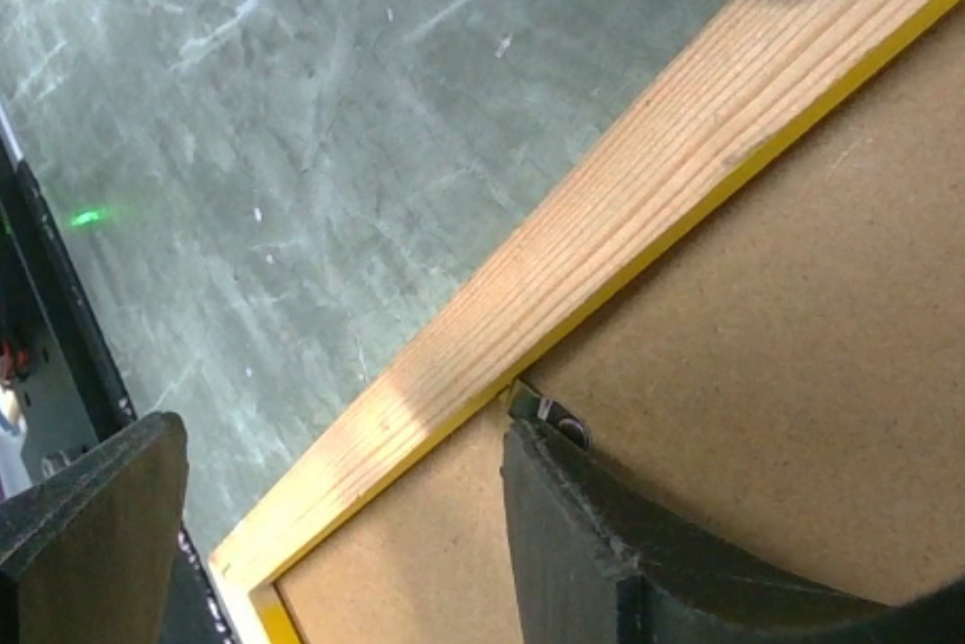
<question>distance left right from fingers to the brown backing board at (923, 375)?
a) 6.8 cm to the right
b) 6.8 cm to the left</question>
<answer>a</answer>
